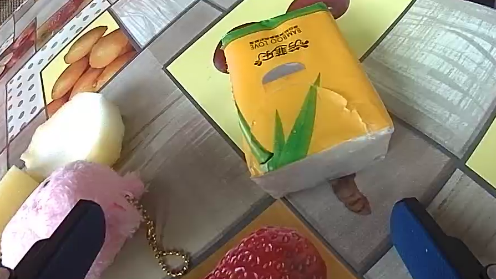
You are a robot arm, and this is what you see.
<question>If the pink plush and the yellow tissue pack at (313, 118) are sorted by x with reverse=False, which ends up last, the pink plush or the yellow tissue pack?</question>
<answer>the yellow tissue pack</answer>
<question>Trimming the picture strip by strip from its top, does the pink plush survive longer than the yellow tissue pack?</question>
<answer>yes</answer>
<question>Would taping a card over the right half of the image leave the pink plush mostly uncovered?</question>
<answer>yes</answer>
<question>Suppose the gripper picks items starting from the bottom of the frame and working up. Which of the yellow tissue pack or the pink plush does it pick second?</question>
<answer>the yellow tissue pack</answer>
